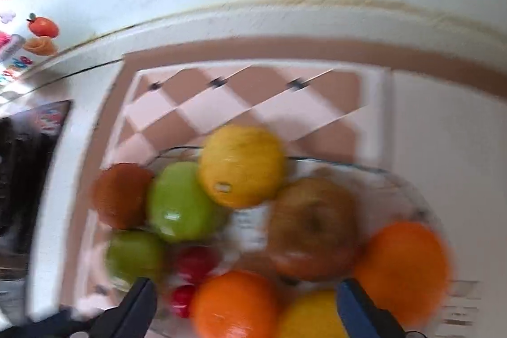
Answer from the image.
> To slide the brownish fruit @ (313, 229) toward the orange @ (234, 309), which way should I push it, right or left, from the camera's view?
Left.
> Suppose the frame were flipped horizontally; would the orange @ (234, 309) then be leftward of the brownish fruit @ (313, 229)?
No.
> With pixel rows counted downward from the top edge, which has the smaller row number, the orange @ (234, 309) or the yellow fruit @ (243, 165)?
The yellow fruit.
